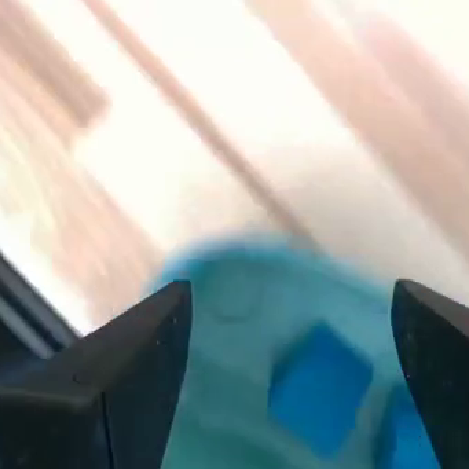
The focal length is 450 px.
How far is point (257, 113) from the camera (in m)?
0.170
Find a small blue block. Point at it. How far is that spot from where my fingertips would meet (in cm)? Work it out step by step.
Where the fingertips would meet: at (294, 302), depth ≈ 10.9 cm
Small blue block: at (322, 378), depth ≈ 18.1 cm
Ahead = object depth - fingertip depth = 18.1 - 10.9 = 7.2 cm
Right of the fingertips ≈ 1.8 cm
Down from the fingertips ≈ 4.3 cm
Distance = sqrt(ahead^2 + right^2 + down^2) = sqrt(7.2^2 + 1.8^2 + 4.3^2) = 8.6 cm
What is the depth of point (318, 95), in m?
0.167
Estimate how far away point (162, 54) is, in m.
0.168
